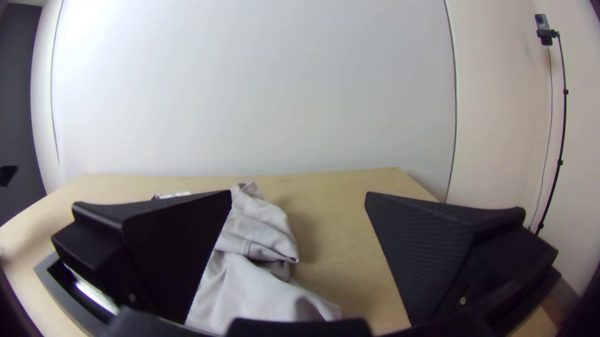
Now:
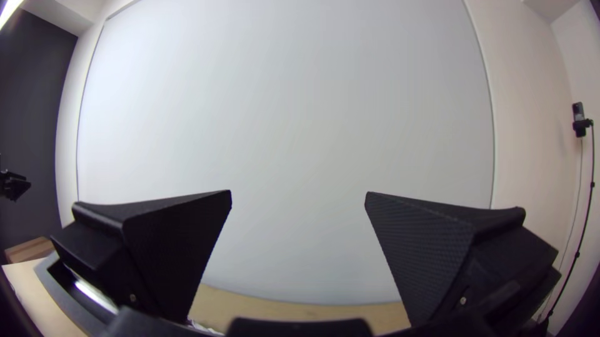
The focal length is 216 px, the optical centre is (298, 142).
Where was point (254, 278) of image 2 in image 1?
[223, 157]
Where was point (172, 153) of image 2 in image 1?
[141, 52]
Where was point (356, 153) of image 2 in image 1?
[308, 16]
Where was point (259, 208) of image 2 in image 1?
[222, 76]
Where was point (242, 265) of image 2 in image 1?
[211, 144]
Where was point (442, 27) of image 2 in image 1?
out of view
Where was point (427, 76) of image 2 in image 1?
out of view
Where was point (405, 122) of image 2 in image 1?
out of view
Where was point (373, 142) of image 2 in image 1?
[323, 7]
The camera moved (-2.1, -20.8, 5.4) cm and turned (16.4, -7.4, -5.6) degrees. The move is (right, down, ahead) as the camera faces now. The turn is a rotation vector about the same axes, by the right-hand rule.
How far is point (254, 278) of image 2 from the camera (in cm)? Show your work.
Same point in image 1: (223, 157)
Lens distortion: too large to triangulate
Depth ~ 53.5 cm
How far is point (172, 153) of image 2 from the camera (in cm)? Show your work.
Same point in image 1: (141, 52)
Lens distortion: too large to triangulate
Depth ~ 59.8 cm
